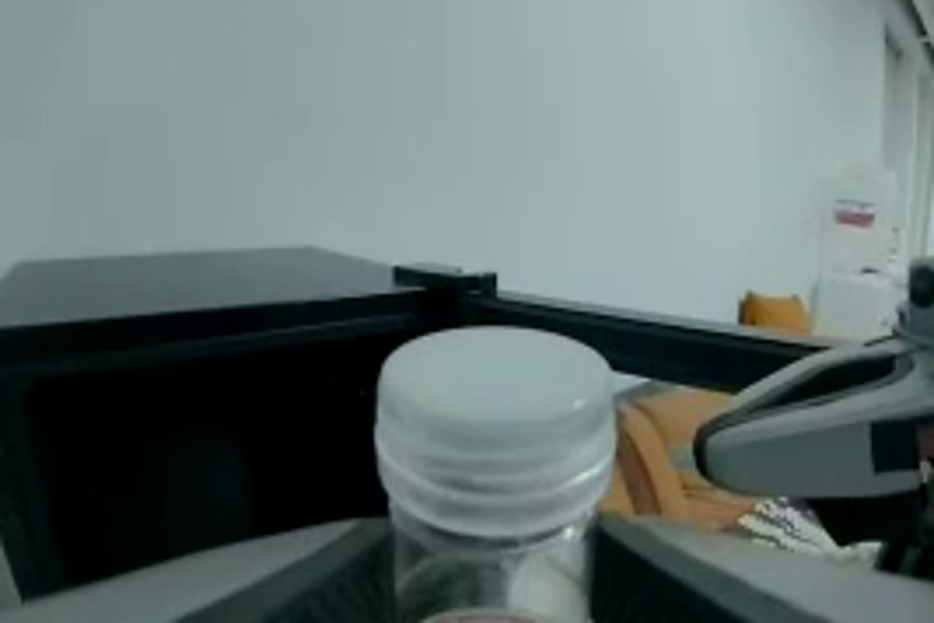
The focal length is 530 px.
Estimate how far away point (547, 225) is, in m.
1.002
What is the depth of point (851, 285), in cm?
206.6
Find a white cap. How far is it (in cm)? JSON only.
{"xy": [491, 418], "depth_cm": 8.8}
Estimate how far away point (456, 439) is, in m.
0.088
